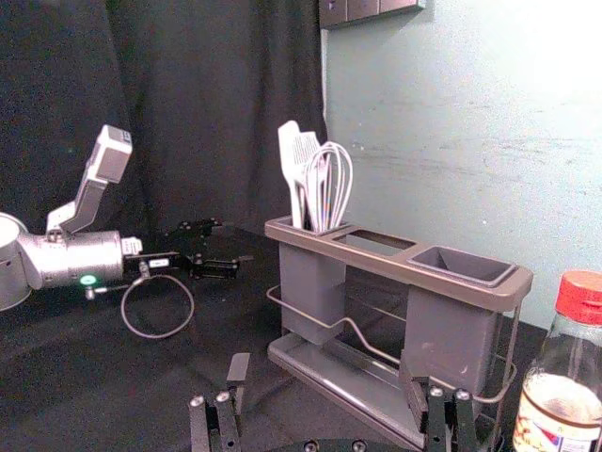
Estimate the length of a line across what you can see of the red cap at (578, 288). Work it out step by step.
True size: about 3.1 cm
Edge pixels: (578, 271), (578, 321)
Size in the image = 321 - 271 = 50 px
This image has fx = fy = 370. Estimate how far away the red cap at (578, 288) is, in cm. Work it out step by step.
Depth = focal length * true size / size in the image = 370 * 3.1 / 50 = 22.9 cm
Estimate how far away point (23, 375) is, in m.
0.405
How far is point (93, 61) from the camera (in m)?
0.703
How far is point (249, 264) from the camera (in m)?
0.685
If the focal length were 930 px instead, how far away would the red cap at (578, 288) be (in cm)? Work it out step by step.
Depth = focal length * true size / size in the image = 930 * 3.1 / 50 = 57.7 cm
